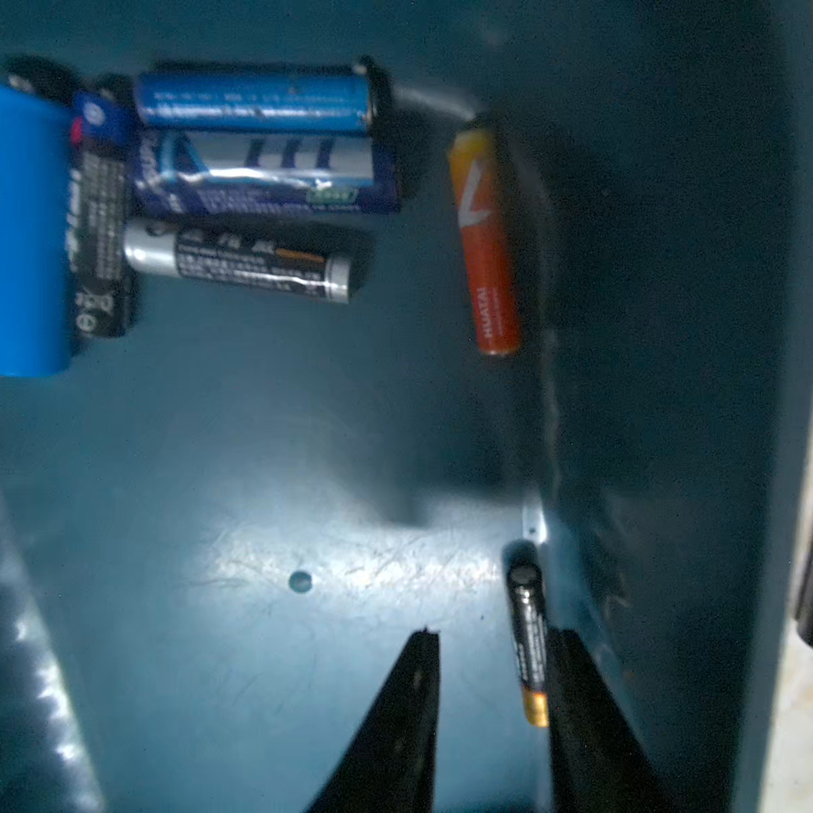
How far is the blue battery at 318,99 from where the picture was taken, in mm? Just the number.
87
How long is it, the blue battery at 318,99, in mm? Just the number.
45
